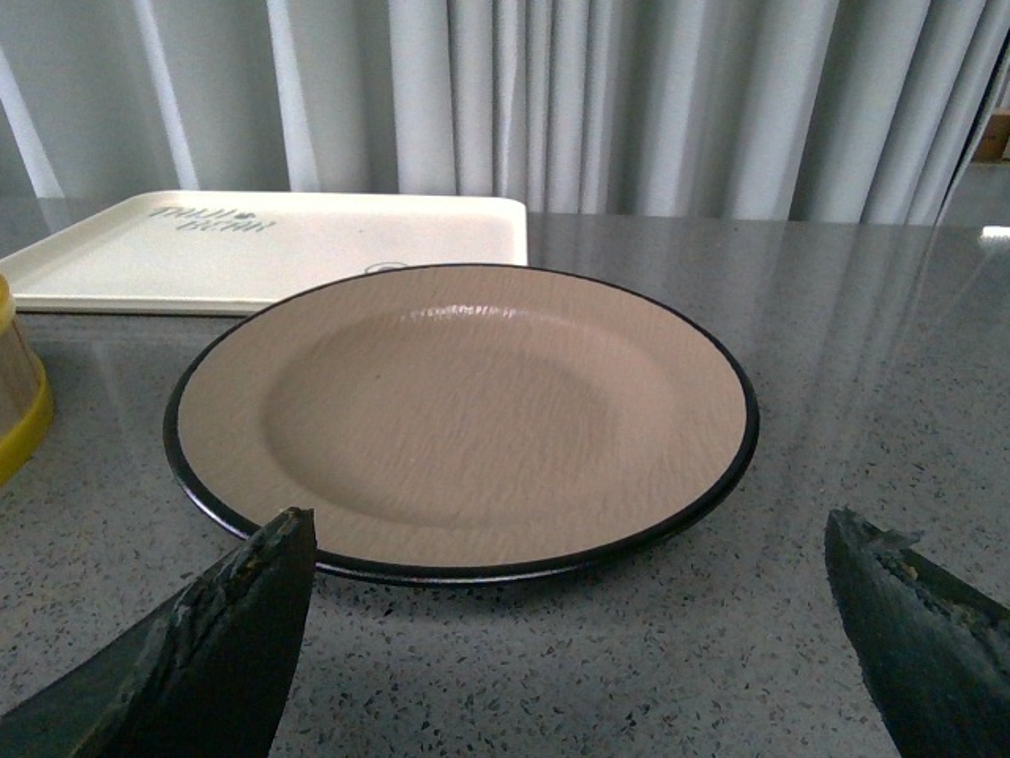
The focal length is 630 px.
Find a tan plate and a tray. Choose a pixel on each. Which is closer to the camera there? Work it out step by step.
Tan plate: at (475, 422), depth ≈ 27.0 cm
Tray: at (166, 251), depth ≈ 51.0 cm
Comparison: 27.0 < 51.0
Closer: tan plate
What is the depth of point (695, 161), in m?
0.621
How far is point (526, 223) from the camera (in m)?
0.596
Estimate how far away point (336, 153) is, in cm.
62.6
